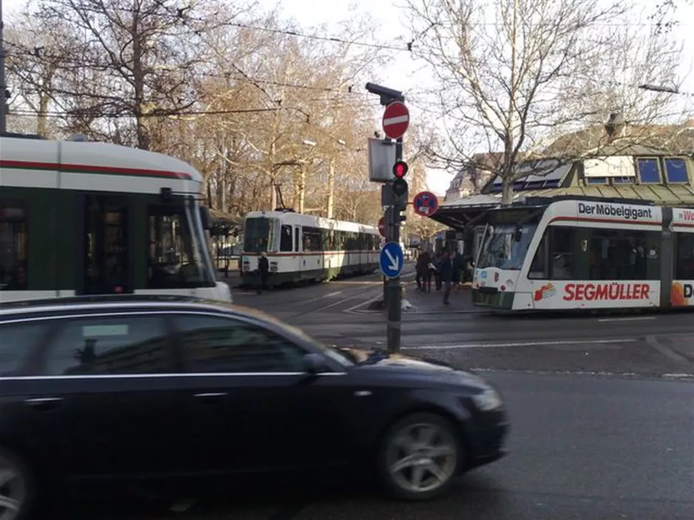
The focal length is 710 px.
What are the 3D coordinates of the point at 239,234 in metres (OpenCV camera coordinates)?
(-5.96, -1.44, 39.56)

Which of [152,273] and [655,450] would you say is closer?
[655,450]

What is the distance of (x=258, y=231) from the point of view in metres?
29.2

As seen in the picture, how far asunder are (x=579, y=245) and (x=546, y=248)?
1.08 m

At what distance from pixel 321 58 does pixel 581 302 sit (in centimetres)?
2861

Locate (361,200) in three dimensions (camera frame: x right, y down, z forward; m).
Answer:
(1.50, -6.02, 72.31)

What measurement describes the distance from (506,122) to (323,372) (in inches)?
859

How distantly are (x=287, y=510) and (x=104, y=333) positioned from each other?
1629mm

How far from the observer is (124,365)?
4.39 meters

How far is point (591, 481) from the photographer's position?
17.4 ft

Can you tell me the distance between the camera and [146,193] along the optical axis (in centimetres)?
886

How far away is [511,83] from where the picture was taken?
2458cm

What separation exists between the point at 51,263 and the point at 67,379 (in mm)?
4591

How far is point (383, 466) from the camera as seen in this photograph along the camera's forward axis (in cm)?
471

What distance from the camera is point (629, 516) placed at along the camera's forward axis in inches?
180

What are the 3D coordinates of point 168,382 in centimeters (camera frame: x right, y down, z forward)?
(-110, 76, 438)

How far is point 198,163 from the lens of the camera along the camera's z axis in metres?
43.0

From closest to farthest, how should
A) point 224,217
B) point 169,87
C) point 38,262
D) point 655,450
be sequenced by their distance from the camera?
point 655,450, point 38,262, point 169,87, point 224,217

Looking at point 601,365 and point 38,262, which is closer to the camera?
point 38,262

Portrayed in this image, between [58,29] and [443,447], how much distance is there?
24.8 meters

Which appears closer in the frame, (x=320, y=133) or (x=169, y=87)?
(x=169, y=87)

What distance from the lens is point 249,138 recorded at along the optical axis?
136ft

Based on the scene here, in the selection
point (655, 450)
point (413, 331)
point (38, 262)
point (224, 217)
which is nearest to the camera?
point (655, 450)
